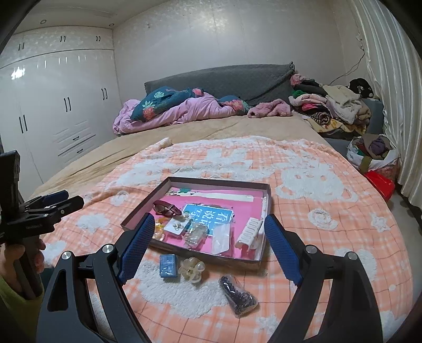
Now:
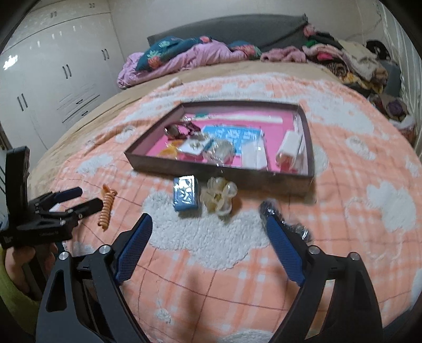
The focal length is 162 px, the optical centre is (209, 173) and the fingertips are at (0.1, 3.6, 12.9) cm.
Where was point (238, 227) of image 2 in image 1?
[205, 291]
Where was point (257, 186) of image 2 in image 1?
[222, 263]
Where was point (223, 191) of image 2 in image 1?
[195, 267]
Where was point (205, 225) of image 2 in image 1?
[182, 288]
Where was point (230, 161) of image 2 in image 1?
[202, 241]
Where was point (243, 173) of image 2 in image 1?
[209, 256]
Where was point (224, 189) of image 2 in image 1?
[195, 266]
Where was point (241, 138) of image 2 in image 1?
[214, 219]
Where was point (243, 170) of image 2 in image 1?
[210, 255]
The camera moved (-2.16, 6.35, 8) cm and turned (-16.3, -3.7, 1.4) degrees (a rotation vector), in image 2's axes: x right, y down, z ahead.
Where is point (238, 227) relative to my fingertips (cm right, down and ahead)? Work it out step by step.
Same point in image 1: (205, 291)
Lens distortion: too large to triangulate
Depth by eye ≈ 18.2 cm
Right of the camera ≈ 3.4 cm
Down from the camera ≈ 6.3 cm
Offset = (right, down, depth) − fingertips = (3.4, 6.3, 18.2) − (0.1, 3.6, 12.9) = (3.3, 2.7, 5.3) cm
Between the fingers? no
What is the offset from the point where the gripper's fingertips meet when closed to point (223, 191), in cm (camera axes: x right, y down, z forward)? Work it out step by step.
Same point in image 1: (195, 267)
Lens distortion: too large to triangulate
Depth by eye ≈ 19.0 cm
Right of the camera = (x − centre x) × depth / focal length = (223 − 209) × 19.0 / 162 = 1.6 cm
Down from the camera = (y − centre y) × depth / focal length = (191 − 173) × 19.0 / 162 = 2.1 cm
Offset = (right, down, depth) − fingertips = (1.6, 2.1, 19.0) − (0.1, 3.6, 12.9) = (1.5, -1.5, 6.1) cm
Between the fingers? no
